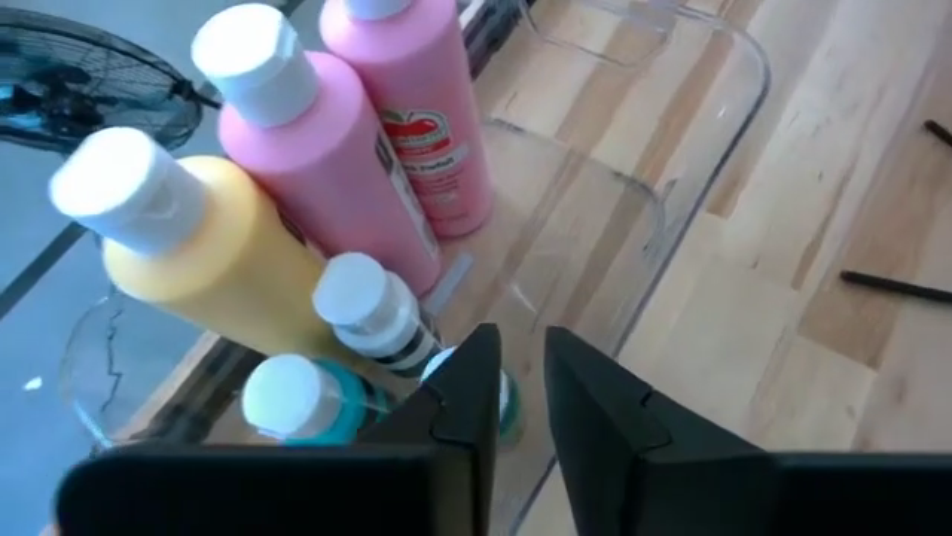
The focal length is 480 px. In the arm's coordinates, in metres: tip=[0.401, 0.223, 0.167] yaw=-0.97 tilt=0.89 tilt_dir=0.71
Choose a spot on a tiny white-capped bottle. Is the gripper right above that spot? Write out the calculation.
Tiny white-capped bottle: pixel (375, 314)
Spot straight below the gripper: (541, 462)
Offset right in the image ~ -0.053 m
Offset up in the image ~ 0.035 m
Image right, in the arm's axes = (cos(yaw), sin(yaw)) = (cos(-0.97), sin(-0.97)) = (0.565, -0.825)
Image up, in the arm's axes = (-sin(yaw), cos(yaw)) = (0.825, 0.565)
Move = offset right * image right + offset up * image up = -0.053 * (0.565, -0.825) + 0.035 * (0.825, 0.565) = (-0.001, 0.064) m
Goal = tip + move = (0.401, 0.223) + (-0.001, 0.064) = (0.400, 0.287) m
Length of the move = sqrt((-0.001)**2 + 0.064**2) = 0.064 m
Lined up (within 0.02 m)? 0.064 >= 0.02, so no
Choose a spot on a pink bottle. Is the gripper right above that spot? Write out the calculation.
Pink bottle: pixel (302, 136)
Spot straight below the gripper: (541, 462)
Offset right in the image ~ -0.064 m
Offset up in the image ~ 0.073 m
Image right, in the arm's axes = (cos(yaw), sin(yaw)) = (cos(-0.97), sin(-0.97)) = (0.565, -0.825)
Image up, in the arm's axes = (-sin(yaw), cos(yaw)) = (0.825, 0.565)
Move = offset right * image right + offset up * image up = -0.064 * (0.565, -0.825) + 0.073 * (0.825, 0.565) = (0.024, 0.094) m
Goal = tip + move = (0.401, 0.223) + (0.024, 0.094) = (0.425, 0.317) m
Length of the move = sqrt(0.024**2 + 0.094**2) = 0.097 m
Lined up (within 0.02 m)? 0.097 >= 0.02, so no
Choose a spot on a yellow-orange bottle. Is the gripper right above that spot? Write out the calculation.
Yellow-orange bottle: pixel (203, 253)
Spot straight below the gripper: (541, 462)
Offset right in the image ~ -0.091 m
Offset up in the image ~ 0.036 m
Image right, in the arm's axes = (cos(yaw), sin(yaw)) = (cos(-0.97), sin(-0.97)) = (0.565, -0.825)
Image up, in the arm's axes = (-sin(yaw), cos(yaw)) = (0.825, 0.565)
Move = offset right * image right + offset up * image up = -0.091 * (0.565, -0.825) + 0.036 * (0.825, 0.565) = (-0.022, 0.095) m
Goal = tip + move = (0.401, 0.223) + (-0.022, 0.095) = (0.379, 0.318) m
Length of the move = sqrt((-0.022)**2 + 0.095**2) = 0.098 m
Lined up (within 0.02 m)? 0.098 >= 0.02, so no
